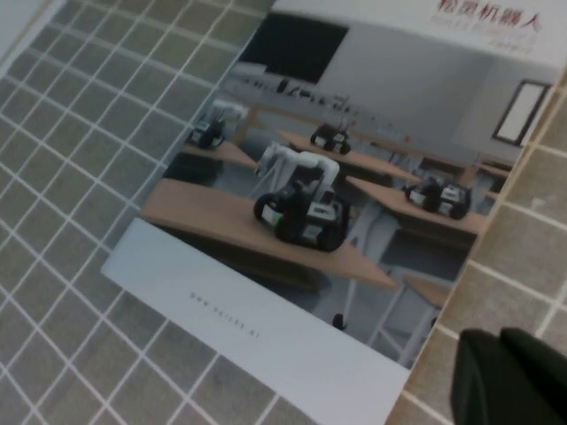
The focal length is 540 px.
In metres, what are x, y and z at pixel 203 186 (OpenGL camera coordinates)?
(-0.055, 0.026, -0.374)

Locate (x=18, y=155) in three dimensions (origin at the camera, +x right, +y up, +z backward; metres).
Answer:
(-0.244, 0.064, -0.502)

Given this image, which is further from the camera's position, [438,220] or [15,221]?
[15,221]

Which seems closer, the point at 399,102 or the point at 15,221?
the point at 399,102

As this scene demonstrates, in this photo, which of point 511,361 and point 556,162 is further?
point 556,162

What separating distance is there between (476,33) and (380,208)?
0.13m

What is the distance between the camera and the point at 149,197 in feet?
1.27

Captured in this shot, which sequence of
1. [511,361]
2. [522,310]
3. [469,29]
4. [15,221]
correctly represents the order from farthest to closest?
[15,221], [469,29], [522,310], [511,361]

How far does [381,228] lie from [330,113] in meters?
0.10

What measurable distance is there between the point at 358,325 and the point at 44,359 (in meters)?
0.24

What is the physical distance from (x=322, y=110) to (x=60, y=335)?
24.7 centimetres

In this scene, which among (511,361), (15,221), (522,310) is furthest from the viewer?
(15,221)

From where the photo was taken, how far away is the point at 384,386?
0.895 feet

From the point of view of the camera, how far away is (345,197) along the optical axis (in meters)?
0.32

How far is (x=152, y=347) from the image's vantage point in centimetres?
35.6

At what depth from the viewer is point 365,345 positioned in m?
0.28

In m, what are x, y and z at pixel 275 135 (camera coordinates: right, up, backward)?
(-0.004, 0.061, -0.366)

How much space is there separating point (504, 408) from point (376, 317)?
199mm

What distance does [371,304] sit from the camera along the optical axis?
284 mm

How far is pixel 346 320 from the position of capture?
28.6 cm

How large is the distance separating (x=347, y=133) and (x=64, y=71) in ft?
1.07

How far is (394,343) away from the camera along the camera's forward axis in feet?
0.89

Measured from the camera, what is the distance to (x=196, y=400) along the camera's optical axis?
1.075 feet
